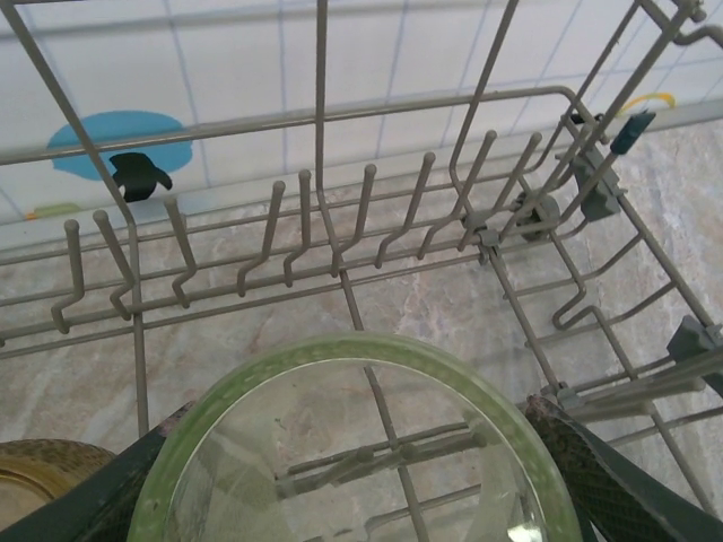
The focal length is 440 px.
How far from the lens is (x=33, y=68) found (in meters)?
0.237

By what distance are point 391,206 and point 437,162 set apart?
0.069 meters

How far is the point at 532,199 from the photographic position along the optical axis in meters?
0.280

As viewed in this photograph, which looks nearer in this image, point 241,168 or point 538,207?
point 538,207

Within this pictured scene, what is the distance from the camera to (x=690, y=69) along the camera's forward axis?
409 mm

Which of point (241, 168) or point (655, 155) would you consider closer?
point (241, 168)

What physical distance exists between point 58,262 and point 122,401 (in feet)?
0.352

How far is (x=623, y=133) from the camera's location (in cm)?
20.5

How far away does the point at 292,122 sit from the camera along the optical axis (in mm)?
225

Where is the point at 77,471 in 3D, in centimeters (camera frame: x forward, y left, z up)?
(10.4, 6.7, -4.7)

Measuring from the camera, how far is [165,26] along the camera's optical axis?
240 mm

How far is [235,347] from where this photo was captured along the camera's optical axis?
0.261m

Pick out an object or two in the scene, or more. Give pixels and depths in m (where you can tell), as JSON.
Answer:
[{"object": "pale green cup", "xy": [362, 453]}, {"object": "amber cup", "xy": [35, 474], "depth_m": 0.096}]

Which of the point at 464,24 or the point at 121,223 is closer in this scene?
the point at 464,24

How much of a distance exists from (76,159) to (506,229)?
0.920ft

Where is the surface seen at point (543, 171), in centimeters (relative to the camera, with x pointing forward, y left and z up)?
(35.9, -15.0, 8.3)

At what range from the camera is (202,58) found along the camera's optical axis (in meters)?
0.261

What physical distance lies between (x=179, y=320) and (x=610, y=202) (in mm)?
237
